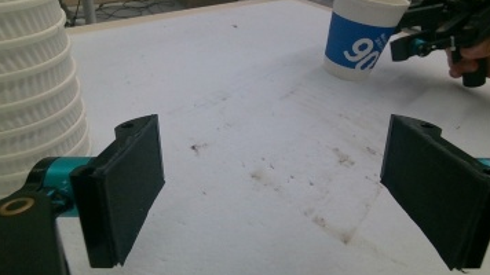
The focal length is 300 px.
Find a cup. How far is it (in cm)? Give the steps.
Pixel: (369, 8)
Edges: (329, 28), (387, 38)
Apparent size = sqrt((387 - 329)**2 + (38 - 28)**2) = 59 px
Actual size ~ 6.3 cm
Distance = focal length * actual size / apparent size = 300 * 6.3 / 59 = 32.0 cm
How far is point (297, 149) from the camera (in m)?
0.238
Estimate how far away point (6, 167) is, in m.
0.154
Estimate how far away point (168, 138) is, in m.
0.228
